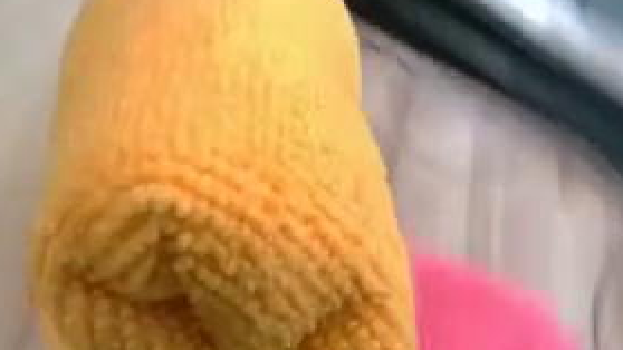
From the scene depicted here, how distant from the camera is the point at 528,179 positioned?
516mm

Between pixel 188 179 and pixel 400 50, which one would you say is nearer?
pixel 188 179

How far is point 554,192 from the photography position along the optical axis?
52.5cm

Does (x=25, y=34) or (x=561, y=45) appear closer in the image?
(x=25, y=34)

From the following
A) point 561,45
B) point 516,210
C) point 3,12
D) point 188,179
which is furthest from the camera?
point 561,45

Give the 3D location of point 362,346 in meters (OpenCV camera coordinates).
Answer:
(0.005, 0.018, 0.077)

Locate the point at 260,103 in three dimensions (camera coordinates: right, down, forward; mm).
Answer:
(-6, -8, 85)

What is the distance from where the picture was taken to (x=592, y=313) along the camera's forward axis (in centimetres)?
47.8

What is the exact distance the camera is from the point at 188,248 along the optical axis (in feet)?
0.244

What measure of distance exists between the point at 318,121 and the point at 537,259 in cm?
41.5

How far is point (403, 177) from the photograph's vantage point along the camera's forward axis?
0.445 meters

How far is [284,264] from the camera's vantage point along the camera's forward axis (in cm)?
7.6

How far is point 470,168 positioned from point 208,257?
42.6 cm

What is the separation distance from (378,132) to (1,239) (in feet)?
0.800

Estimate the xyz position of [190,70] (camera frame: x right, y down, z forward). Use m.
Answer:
(-0.015, -0.013, 0.088)

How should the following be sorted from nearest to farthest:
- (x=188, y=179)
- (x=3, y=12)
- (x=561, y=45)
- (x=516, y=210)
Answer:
(x=188, y=179), (x=3, y=12), (x=516, y=210), (x=561, y=45)

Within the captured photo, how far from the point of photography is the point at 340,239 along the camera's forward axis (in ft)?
0.255

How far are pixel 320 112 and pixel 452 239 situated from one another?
0.364 m

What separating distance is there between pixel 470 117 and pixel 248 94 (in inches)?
17.55

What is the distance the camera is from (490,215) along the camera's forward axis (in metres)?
0.473

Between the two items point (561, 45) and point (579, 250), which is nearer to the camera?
point (579, 250)

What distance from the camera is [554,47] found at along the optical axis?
0.610 meters
